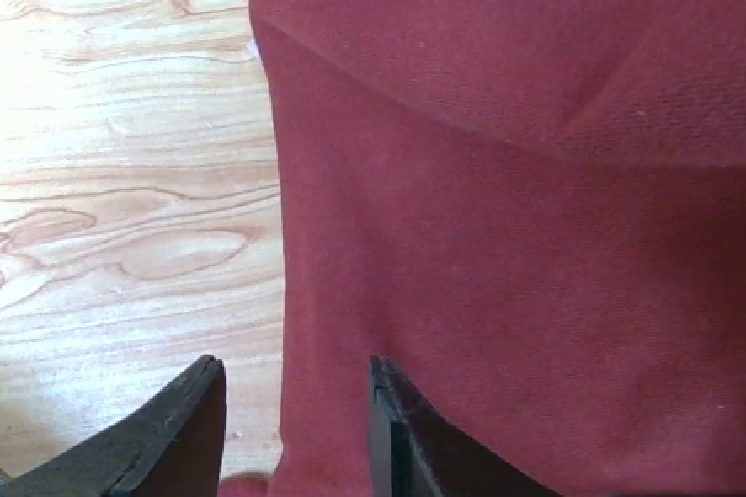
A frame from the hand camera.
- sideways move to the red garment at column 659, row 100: right by 5.2 cm
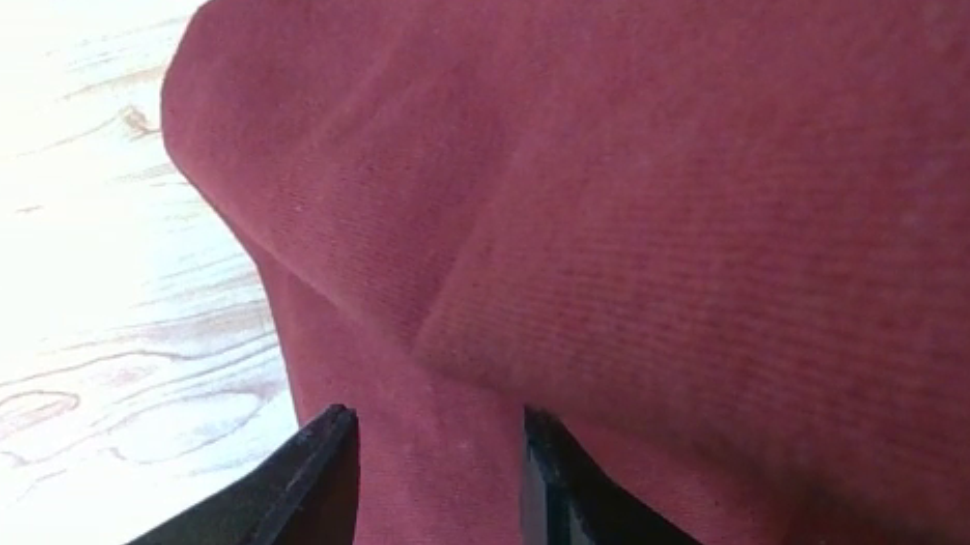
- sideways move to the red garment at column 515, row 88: right by 1.0 cm
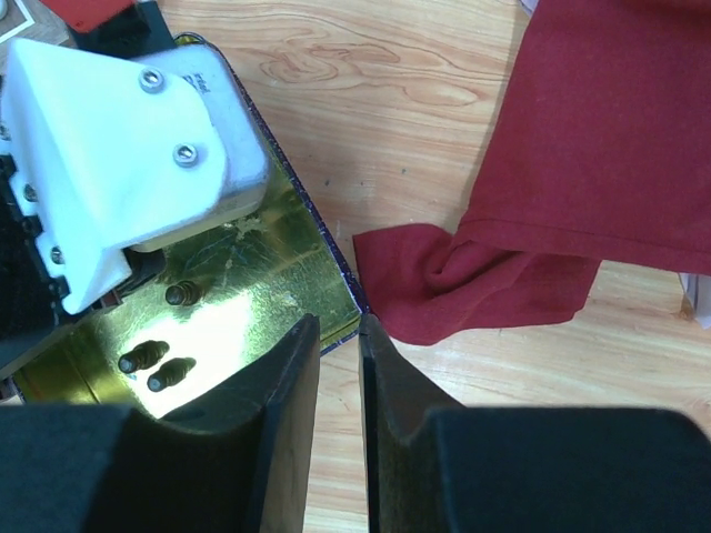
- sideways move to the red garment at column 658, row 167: right by 14.2 cm
